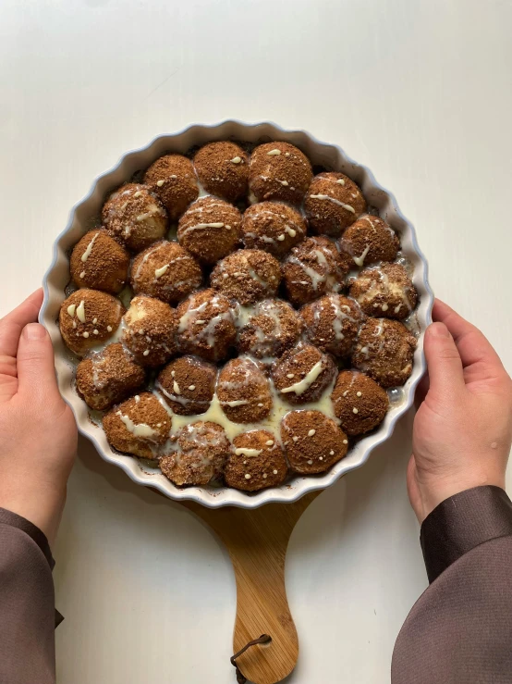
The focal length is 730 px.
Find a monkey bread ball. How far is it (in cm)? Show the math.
Pixel: (206, 325)
Edge pixels: (201, 290), (210, 360)
Apparent size = √((210 - 201)² + (360 - 290)²) = 71 px
Actual size ≈ 4.9 cm
Depth = focal length · actual size / apparent size = 730 · 4.9 / 71 = 50.4 cm
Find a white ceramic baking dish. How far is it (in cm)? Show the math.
Pixel: (92, 212)
Edge pixels: (214, 506), (239, 123)
Apparent size = √((239 - 214)² + (506 - 123)²) = 384 px
Actual size ≈ 27.5 cm
Depth = focal length · actual size / apparent size = 730 · 27.5 / 384 = 52.3 cm
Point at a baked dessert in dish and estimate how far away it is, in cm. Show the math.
Pixel: (239, 316)
Edge pixels: (62, 332), (417, 299)
Apparent size = √((417 - 62)² + (332 - 299)²) = 357 px
Actual size ≈ 25.3 cm
Depth = focal length · actual size / apparent size = 730 · 25.3 / 357 = 51.7 cm
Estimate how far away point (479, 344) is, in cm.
54.7
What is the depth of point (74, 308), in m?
0.509
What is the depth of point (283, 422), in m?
0.519
